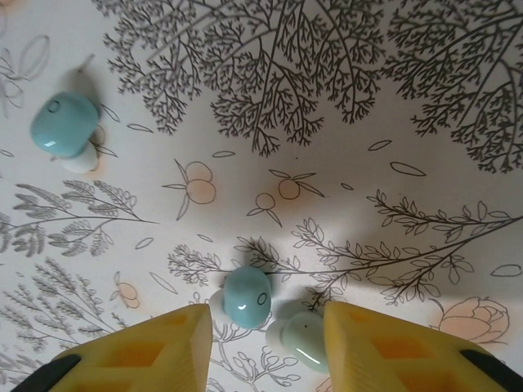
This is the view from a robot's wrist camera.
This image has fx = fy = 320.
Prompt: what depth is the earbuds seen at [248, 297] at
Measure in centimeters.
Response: roughly 10.1 centimeters

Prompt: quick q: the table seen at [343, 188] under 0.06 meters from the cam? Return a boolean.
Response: false

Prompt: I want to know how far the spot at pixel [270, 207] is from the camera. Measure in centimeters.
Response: roughly 10.1 centimeters

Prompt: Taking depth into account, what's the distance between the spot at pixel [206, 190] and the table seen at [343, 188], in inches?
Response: roughly 1.8 inches

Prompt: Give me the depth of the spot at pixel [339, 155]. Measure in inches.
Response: roughly 3.5 inches

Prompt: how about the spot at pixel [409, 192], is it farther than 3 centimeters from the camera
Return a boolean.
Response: true

